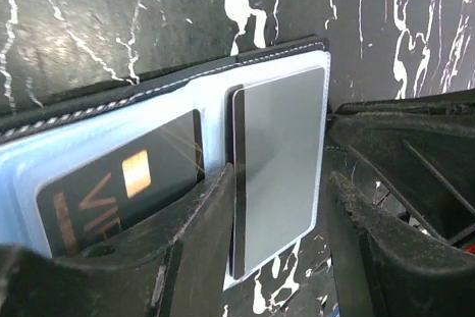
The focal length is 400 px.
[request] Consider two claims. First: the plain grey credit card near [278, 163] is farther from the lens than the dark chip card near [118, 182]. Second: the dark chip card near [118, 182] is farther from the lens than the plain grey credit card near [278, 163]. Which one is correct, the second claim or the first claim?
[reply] the first claim
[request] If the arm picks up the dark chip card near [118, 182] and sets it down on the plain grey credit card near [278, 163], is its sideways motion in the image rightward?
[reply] yes
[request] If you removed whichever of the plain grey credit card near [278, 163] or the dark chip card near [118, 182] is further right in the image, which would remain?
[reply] the dark chip card
